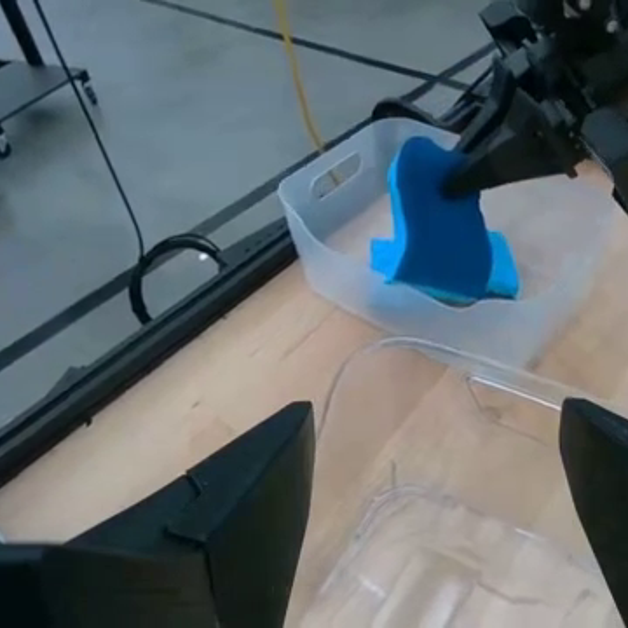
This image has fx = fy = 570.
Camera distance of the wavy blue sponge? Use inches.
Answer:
Roughly 14.2 inches.
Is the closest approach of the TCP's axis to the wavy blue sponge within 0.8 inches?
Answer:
No.
